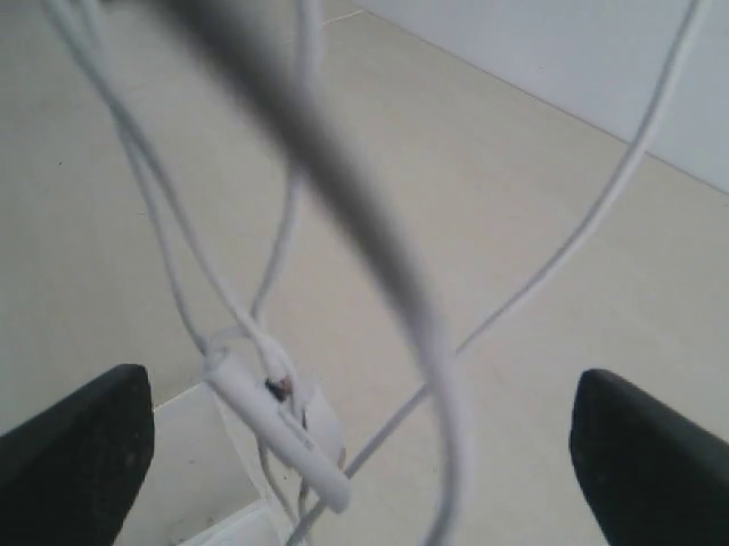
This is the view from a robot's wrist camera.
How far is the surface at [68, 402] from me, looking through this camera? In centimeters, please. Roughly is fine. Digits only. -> 10
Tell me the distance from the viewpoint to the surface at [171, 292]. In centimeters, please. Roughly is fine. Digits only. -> 45
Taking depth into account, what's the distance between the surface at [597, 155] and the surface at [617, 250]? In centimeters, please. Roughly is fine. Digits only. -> 13
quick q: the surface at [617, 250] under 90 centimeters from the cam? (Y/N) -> Y.
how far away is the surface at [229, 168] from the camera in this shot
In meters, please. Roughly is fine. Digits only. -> 0.57
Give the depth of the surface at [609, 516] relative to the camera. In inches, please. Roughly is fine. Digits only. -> 4
